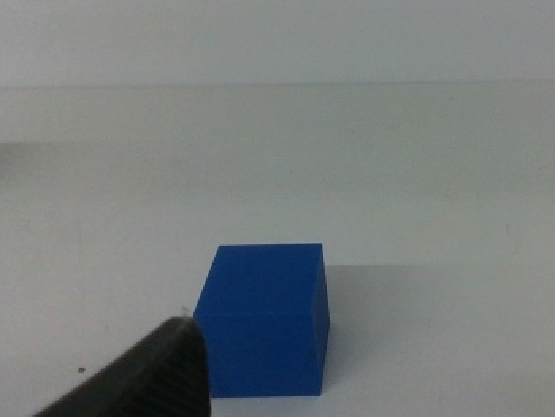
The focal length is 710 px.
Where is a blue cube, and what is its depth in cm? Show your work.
Pixel: (262, 314)
Opposite edges: (260, 244), (263, 395)
Apparent size = √((263 − 260)² + (395 − 244)²) = 151 px
True size ≈ 6.6 cm
Distance from the camera = focal length × true size ÷ apparent size = 710 × 6.6 ÷ 151 = 31.0 cm
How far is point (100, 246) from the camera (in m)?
0.424
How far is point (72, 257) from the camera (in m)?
0.415
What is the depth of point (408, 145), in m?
0.526
